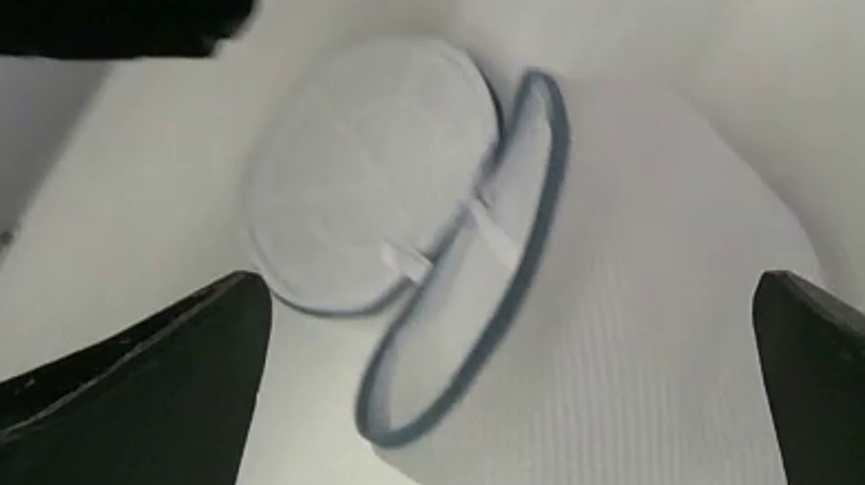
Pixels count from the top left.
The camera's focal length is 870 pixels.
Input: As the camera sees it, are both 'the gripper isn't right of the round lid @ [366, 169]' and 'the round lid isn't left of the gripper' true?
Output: No
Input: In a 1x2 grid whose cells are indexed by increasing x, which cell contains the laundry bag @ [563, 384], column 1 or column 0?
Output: Column 1
